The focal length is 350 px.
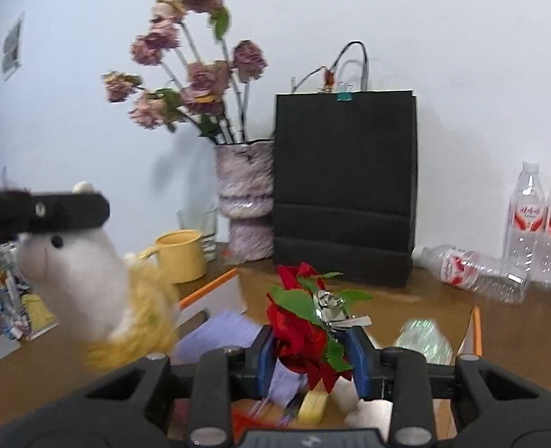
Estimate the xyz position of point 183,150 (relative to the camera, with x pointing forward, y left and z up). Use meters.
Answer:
(0.898, 0.248, 0.197)

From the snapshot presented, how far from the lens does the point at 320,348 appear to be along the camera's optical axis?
12.3 centimetres

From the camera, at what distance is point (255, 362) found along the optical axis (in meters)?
0.098

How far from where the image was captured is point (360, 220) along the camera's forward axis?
1.880 feet

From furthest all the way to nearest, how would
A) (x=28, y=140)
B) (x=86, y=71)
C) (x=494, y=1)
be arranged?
(x=28, y=140), (x=86, y=71), (x=494, y=1)

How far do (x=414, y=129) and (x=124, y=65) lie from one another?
895 mm

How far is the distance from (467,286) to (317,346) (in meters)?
0.502

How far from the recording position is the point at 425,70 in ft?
1.820

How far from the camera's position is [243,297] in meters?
0.507

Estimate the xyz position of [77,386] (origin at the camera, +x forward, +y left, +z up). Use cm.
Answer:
(35.0, 25.4, -19.4)

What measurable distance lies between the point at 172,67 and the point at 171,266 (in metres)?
0.543

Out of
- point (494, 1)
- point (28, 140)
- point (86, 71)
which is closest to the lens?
point (494, 1)

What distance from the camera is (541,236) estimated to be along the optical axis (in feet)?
1.545

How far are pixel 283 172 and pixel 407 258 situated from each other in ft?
0.864

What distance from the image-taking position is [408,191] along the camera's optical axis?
0.519 meters

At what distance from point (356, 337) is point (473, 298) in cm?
48.7

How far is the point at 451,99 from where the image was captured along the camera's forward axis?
546mm

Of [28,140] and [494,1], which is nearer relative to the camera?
[494,1]

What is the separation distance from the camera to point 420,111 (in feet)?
1.910

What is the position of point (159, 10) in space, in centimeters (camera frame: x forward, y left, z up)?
(53.1, 22.2, 39.6)

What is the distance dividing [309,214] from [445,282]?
27.0cm

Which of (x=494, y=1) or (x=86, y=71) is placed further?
(x=86, y=71)

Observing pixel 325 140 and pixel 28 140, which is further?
pixel 28 140
